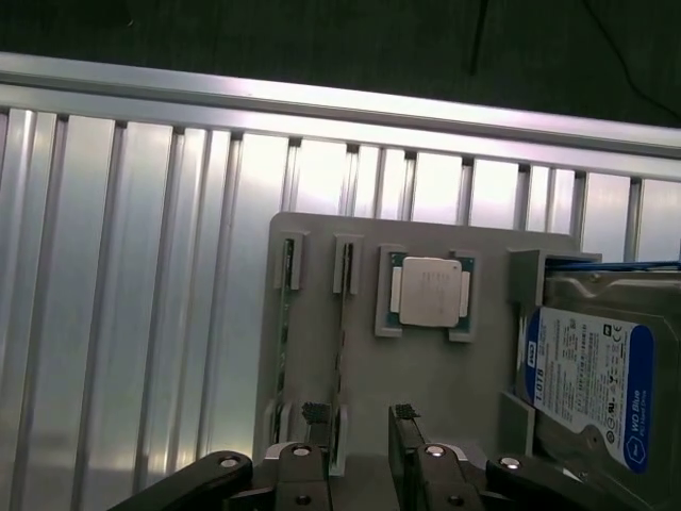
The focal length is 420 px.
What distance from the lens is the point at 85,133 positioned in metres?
0.281

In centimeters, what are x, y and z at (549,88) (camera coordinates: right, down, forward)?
(59.0, -48.2, 116.5)

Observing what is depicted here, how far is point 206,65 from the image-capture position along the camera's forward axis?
3.696 feet

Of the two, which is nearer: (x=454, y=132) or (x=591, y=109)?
(x=454, y=132)

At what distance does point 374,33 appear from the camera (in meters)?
1.146

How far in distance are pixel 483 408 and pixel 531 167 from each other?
16.7 centimetres

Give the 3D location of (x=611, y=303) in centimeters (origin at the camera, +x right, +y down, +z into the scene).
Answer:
(12.2, 2.0, 18.6)

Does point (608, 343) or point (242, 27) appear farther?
point (242, 27)

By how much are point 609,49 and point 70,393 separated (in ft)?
4.865

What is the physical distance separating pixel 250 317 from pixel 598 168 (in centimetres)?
26.1

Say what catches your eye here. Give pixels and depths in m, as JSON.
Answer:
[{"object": "grey tray", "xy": [426, 373], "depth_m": 0.276}, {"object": "silver processor chip", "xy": [431, 291], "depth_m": 0.264}, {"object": "blue label", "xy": [585, 373], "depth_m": 0.200}]

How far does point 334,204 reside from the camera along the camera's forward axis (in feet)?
0.934

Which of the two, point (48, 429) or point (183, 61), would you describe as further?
point (183, 61)

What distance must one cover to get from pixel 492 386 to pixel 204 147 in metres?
0.251

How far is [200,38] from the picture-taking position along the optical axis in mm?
1130

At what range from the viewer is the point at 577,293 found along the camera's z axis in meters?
0.212

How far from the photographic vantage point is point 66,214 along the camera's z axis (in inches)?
11.01

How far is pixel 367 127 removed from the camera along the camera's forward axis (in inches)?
11.31
